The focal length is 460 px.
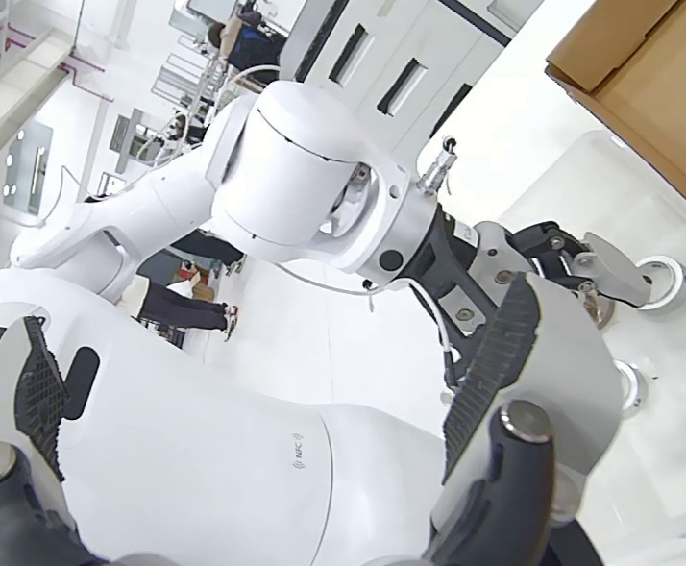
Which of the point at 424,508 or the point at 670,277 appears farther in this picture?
the point at 424,508

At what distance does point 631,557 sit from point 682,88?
42.0cm

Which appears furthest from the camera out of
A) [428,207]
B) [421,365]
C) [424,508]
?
[421,365]

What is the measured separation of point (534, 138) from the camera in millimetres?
629

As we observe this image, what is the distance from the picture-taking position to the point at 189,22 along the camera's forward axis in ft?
14.053

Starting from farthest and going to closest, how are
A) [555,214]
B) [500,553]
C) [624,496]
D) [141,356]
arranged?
[555,214] → [141,356] → [624,496] → [500,553]

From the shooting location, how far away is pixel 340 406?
1.861 feet

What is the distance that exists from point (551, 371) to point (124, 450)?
38.2cm

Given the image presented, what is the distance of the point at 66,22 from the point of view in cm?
464.2

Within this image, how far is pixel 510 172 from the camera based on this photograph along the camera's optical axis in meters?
0.654

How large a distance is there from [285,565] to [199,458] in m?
0.126

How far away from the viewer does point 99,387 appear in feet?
1.234

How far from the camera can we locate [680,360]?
38.1 cm

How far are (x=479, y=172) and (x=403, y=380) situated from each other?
123.9 cm

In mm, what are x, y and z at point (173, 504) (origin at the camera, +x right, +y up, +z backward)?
(-149, -190, -372)

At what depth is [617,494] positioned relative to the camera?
1.253ft

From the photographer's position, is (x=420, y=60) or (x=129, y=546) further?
(x=420, y=60)

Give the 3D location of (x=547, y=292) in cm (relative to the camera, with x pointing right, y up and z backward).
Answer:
(4.3, -0.2, -10.4)

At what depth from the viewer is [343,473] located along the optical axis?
47.0 cm

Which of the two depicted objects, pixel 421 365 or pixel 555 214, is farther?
pixel 421 365

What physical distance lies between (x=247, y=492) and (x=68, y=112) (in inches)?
228.07

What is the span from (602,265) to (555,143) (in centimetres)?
34.1

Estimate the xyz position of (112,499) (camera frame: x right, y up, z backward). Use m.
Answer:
(-0.188, -0.175, -0.343)
